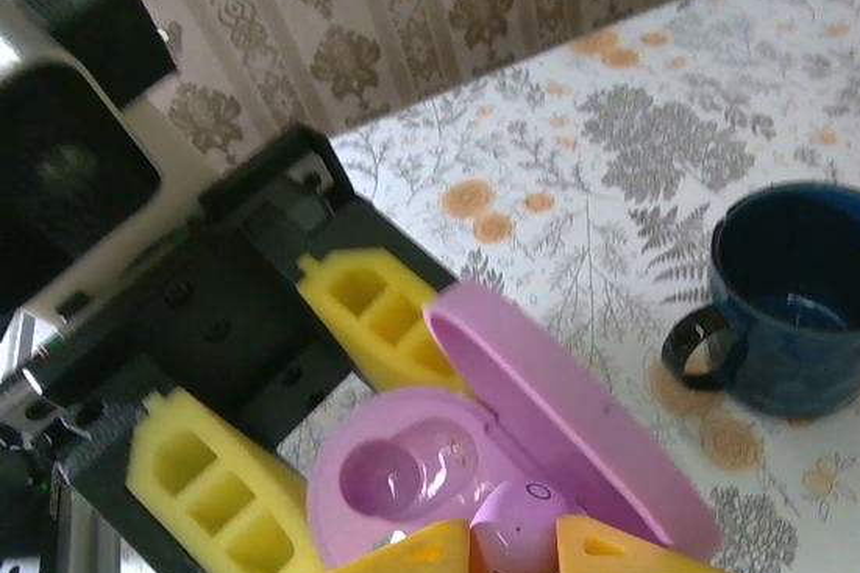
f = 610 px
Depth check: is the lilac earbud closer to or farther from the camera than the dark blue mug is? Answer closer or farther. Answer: closer
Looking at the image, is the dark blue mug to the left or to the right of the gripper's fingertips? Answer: right
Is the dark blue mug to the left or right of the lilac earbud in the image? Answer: right
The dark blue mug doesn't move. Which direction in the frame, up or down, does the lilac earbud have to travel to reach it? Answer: up
